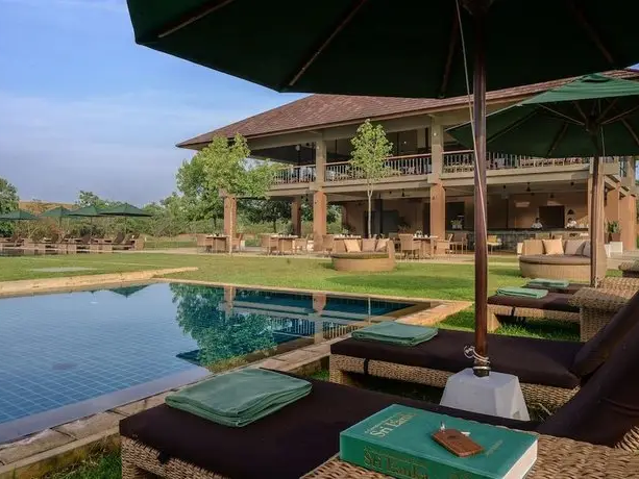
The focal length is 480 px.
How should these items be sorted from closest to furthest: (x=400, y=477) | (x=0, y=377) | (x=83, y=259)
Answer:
(x=400, y=477)
(x=0, y=377)
(x=83, y=259)

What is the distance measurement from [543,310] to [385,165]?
15.5 metres

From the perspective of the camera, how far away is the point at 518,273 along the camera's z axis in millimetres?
10447

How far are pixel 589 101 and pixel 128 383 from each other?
5.06 metres

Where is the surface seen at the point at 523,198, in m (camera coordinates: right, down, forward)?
(9.01, -1.82, 21.13)

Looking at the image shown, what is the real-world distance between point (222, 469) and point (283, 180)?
70.0ft

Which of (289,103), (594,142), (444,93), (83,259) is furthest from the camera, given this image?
(289,103)

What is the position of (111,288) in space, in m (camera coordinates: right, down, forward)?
(-4.08, 0.97, 9.29)

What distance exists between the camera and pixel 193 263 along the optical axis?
46.3 ft

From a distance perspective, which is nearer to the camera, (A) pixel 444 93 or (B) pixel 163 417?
(B) pixel 163 417

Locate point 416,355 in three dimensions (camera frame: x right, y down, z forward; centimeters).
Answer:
(57, 68, 281)

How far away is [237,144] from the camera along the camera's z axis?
63.8ft

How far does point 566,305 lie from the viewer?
4585 millimetres

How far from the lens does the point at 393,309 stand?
6.45 m

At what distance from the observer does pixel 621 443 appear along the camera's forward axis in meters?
1.27

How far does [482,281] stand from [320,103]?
2202 cm

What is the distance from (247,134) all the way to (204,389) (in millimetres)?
20810

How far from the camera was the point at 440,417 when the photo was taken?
4.37 feet

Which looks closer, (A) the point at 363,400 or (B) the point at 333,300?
(A) the point at 363,400

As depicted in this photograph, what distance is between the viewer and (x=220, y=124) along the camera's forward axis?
94.9 ft

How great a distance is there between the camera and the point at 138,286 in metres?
9.62

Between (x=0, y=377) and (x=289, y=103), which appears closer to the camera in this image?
(x=0, y=377)

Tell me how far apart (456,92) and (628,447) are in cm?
234
